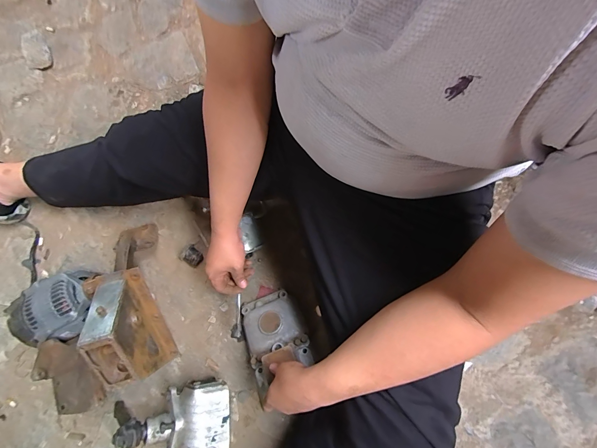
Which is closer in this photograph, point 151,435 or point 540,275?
point 540,275

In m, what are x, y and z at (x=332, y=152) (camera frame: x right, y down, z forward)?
(0.040, -0.084, 0.343)

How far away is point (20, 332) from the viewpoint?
562 mm

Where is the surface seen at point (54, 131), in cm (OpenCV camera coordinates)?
(-68.0, -25.8, 81.3)

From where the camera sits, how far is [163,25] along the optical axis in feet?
2.812

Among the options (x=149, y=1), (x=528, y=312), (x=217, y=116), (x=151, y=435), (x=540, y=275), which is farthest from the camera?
(x=149, y=1)

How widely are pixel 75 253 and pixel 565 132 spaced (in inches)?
36.31

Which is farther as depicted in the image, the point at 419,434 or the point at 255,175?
the point at 255,175

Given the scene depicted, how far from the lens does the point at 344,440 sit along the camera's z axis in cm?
41.3

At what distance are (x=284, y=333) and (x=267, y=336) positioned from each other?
0.035 metres

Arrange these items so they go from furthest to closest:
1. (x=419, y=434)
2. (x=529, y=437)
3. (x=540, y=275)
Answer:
1. (x=529, y=437)
2. (x=419, y=434)
3. (x=540, y=275)

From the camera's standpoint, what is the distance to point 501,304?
27.3 cm

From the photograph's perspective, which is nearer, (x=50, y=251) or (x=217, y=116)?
(x=217, y=116)

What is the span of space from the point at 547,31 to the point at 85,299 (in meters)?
0.761

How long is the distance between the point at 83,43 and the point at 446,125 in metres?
1.077

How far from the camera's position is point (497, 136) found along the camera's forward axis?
20.2cm

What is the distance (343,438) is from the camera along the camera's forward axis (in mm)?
416

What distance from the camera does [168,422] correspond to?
1.742 ft

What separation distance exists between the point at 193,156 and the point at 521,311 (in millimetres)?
510

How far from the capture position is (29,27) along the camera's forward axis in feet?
2.772

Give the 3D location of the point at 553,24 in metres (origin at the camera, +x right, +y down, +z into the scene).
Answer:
(0.126, -0.099, 0.145)

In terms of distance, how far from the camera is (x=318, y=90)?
0.315m

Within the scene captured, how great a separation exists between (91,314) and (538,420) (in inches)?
33.95
